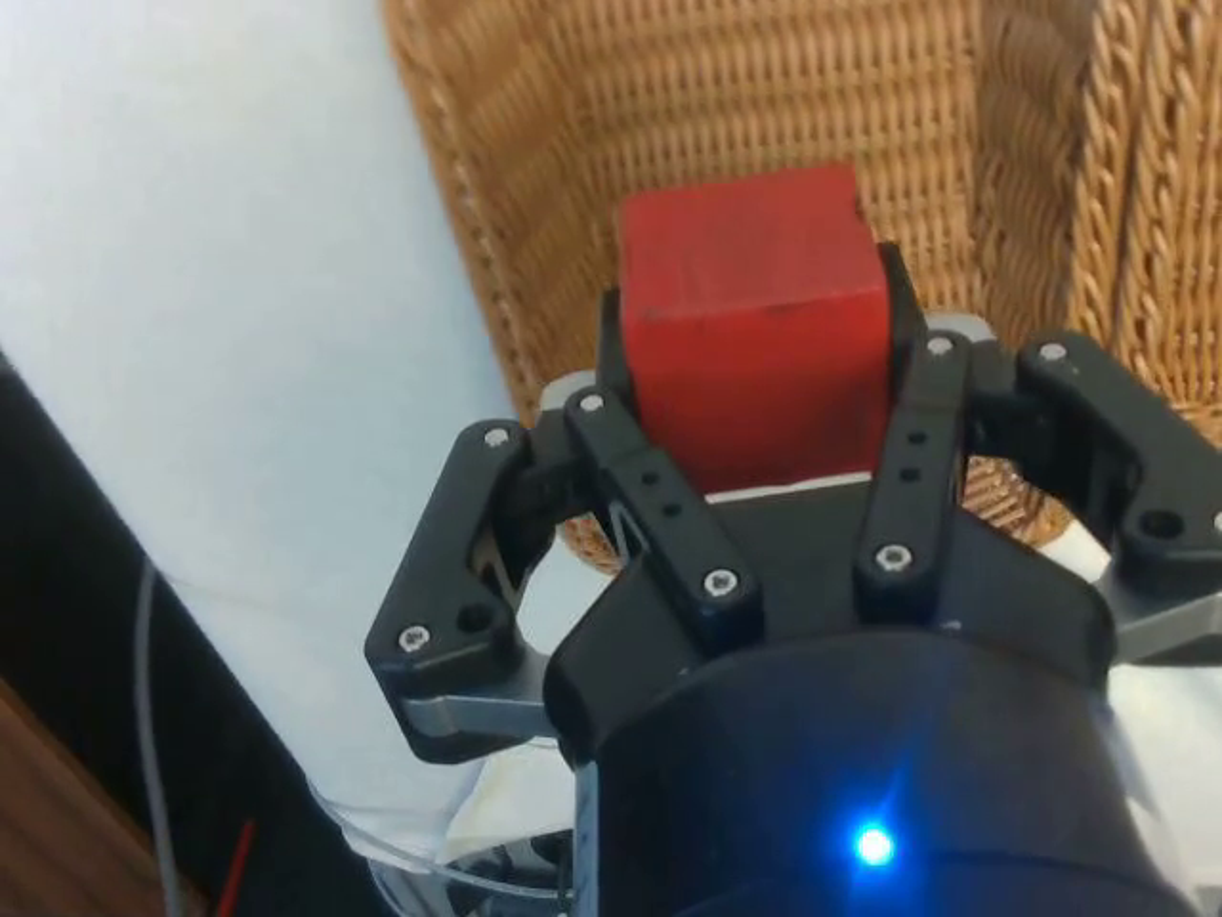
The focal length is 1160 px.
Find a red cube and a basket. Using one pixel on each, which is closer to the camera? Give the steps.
Red cube: at (758, 318), depth ≈ 18.2 cm
Basket: at (573, 113), depth ≈ 38.8 cm
Depths: 18.2 < 38.8
Answer: red cube
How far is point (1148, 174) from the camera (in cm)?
32.5
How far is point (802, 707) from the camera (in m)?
0.115
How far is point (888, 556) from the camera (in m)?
0.136
